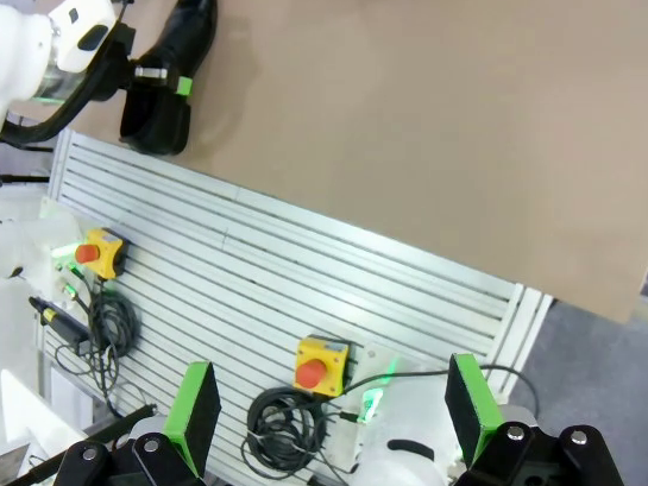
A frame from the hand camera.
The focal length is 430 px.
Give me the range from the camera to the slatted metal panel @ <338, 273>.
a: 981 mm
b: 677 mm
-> b
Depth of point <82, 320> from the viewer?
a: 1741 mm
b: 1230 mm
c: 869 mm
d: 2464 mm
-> c
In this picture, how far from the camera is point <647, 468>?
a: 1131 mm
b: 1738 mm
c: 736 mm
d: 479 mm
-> a
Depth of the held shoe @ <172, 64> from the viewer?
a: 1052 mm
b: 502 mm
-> b
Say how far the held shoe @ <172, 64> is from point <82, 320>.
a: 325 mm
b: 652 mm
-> b
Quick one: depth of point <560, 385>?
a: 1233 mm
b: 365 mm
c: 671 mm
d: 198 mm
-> a
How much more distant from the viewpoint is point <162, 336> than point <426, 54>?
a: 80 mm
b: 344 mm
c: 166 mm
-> b
